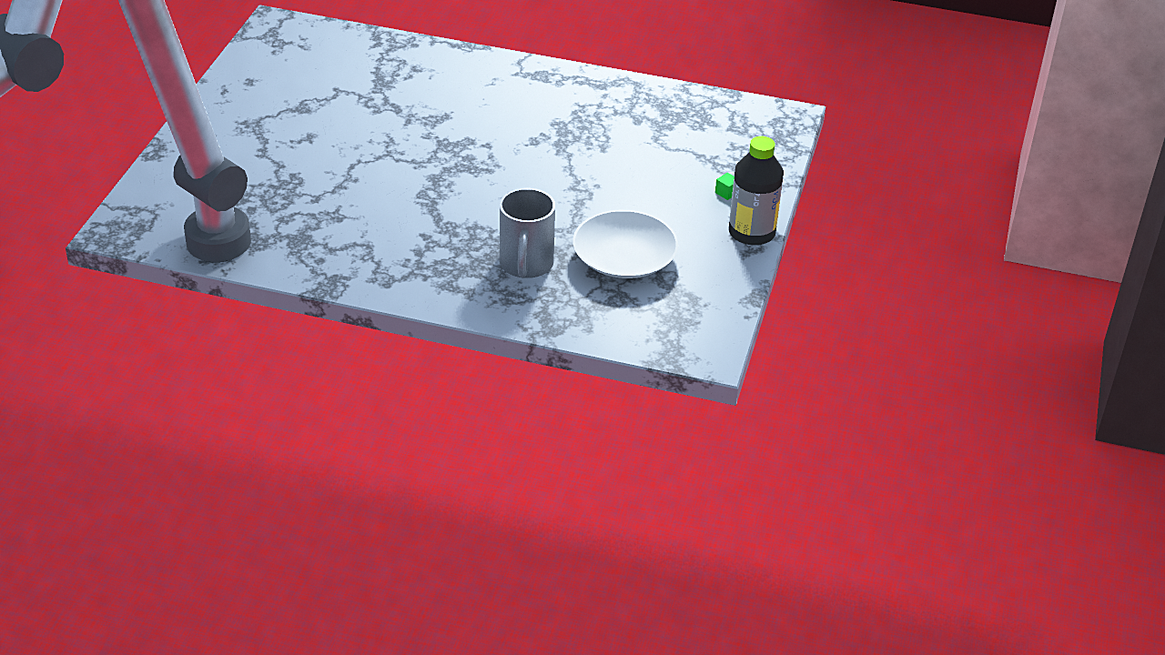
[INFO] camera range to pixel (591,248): 7ft
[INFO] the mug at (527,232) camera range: 7ft
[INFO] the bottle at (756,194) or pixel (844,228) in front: The bottle at (756,194)
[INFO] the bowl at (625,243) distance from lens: 7ft
